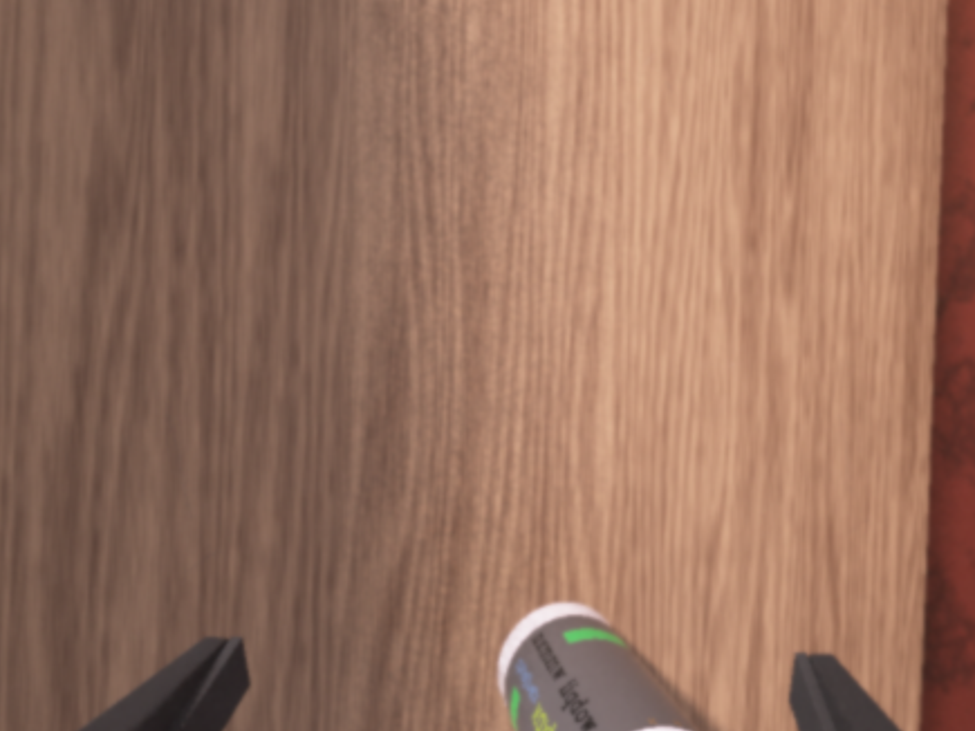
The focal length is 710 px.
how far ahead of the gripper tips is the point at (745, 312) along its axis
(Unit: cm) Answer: Still 26.2 centimetres.
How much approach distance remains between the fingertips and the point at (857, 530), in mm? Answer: About 247 millimetres, forward only.
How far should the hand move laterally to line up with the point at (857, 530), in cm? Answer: 15.4 centimetres to the right, roughly.
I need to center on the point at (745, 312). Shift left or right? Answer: right
